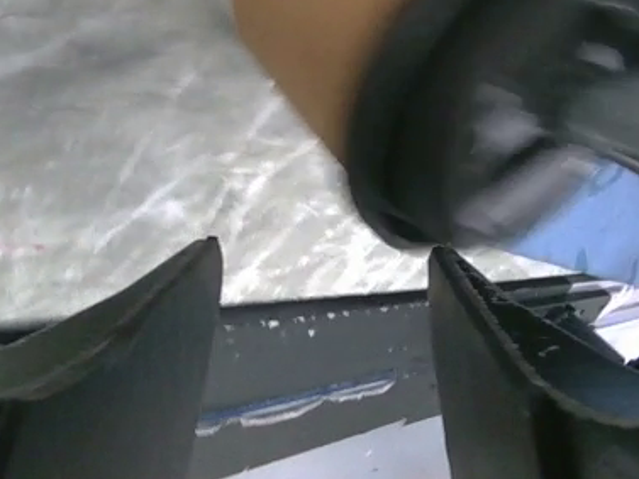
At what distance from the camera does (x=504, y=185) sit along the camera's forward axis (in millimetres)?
150

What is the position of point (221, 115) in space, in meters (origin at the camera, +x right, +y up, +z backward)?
(-0.034, 0.043, -0.227)

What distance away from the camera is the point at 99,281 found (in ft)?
0.801

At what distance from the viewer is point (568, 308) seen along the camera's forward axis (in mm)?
543

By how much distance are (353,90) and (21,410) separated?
85 millimetres

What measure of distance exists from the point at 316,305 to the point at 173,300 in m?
0.223

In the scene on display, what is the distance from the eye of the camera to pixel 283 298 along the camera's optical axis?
12.57 inches

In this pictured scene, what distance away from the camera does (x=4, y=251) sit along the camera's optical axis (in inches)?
8.39

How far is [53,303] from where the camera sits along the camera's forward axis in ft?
0.786

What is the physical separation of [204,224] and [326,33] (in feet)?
0.424

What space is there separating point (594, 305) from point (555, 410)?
56.9cm

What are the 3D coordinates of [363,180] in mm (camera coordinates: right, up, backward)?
(9, 12, -137)

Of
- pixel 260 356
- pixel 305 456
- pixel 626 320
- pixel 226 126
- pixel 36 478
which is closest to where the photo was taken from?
pixel 36 478

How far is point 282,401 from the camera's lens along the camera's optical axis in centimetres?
37.3

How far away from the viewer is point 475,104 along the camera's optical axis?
4.85 inches

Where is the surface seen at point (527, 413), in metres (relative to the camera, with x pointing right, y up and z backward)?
(0.022, -0.019, -0.072)

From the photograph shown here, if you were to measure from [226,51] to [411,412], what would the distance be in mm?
350

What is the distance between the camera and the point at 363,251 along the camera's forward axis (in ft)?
1.086

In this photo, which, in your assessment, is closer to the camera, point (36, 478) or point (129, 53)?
point (36, 478)

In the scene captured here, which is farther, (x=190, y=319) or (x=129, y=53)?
(x=129, y=53)

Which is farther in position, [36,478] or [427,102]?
[427,102]

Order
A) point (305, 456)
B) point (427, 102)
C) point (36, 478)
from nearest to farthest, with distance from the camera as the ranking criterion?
point (36, 478) → point (427, 102) → point (305, 456)

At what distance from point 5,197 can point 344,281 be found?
0.586 ft
